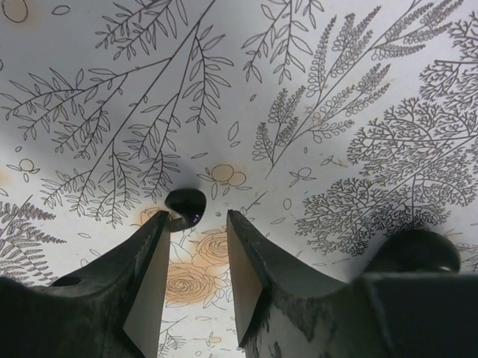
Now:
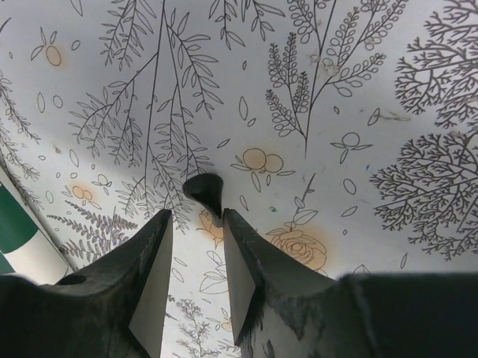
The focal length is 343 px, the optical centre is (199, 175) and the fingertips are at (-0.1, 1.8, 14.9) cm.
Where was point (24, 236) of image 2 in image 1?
out of view
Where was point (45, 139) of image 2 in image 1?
out of view
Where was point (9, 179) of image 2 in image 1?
out of view
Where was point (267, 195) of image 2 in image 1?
[218, 202]
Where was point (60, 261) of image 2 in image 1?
out of view
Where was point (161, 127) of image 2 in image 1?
[138, 127]
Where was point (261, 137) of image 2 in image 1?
[237, 157]
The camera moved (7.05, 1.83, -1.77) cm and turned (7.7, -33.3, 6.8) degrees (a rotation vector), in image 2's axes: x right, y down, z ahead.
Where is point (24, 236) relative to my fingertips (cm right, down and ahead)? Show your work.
Same point in image 1: out of view, so can't triangulate
Depth by eye ≈ 20.9 cm
Right of the camera ≈ -10.8 cm
Down from the camera ≈ 3.8 cm
Offset = (right, down, depth) − fingertips = (-10.8, 3.8, 20.9) − (-0.1, 1.8, 14.9) = (-10.7, 2.0, 6.0) cm
Is that point where the fingertips would close? no
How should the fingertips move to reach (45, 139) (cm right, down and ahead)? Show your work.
Same point in image 1: out of view, so can't triangulate
Depth by eye ≈ 18.1 cm
Right of the camera = (x − centre x) × depth ÷ focal length = (45 − 199) × 18.1 ÷ 343 = -8.1 cm
Down from the camera = (y − centre y) × depth ÷ focal length = (139 − 175) × 18.1 ÷ 343 = -1.9 cm
Offset = (right, down, depth) − fingertips = (-8.1, -1.9, 18.1) − (-0.1, 1.8, 14.9) = (-8.0, -3.7, 3.2) cm
Is that point where the fingertips would close? no
